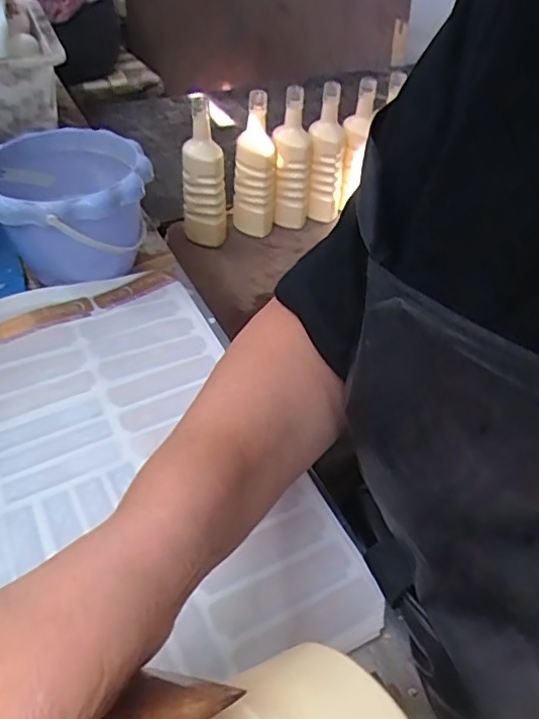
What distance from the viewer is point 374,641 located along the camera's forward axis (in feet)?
1.121

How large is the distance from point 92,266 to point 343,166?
72.0 cm

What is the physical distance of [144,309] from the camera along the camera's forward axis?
55.2cm

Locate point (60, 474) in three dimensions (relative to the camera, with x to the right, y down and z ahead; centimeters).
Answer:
(-15.1, 8.3, 41.7)

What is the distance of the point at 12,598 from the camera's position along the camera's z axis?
0.194 m

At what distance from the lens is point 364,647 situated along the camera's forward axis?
34.1 cm

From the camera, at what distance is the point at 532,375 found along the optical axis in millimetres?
207

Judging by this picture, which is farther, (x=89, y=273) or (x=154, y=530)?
(x=89, y=273)

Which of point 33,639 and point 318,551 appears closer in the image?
point 33,639

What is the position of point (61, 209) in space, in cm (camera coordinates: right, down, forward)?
(-16.9, -12.2, 46.8)

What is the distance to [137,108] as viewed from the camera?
162.7 centimetres

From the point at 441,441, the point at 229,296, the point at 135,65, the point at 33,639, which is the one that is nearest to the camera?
the point at 33,639

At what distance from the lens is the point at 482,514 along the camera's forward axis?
0.238 m

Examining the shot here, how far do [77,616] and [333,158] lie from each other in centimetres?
106.0

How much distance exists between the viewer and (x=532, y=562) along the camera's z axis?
0.227 m

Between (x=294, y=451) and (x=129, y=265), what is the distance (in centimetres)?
33.5

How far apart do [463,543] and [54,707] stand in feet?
0.553

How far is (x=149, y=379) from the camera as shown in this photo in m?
0.490

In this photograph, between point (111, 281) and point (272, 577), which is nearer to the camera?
point (272, 577)

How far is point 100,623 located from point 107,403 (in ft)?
0.966

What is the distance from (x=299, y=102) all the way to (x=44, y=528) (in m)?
0.906

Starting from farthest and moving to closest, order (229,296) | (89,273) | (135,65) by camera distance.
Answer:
(135,65), (229,296), (89,273)

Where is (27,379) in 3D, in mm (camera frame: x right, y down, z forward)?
(-201, 16, 480)
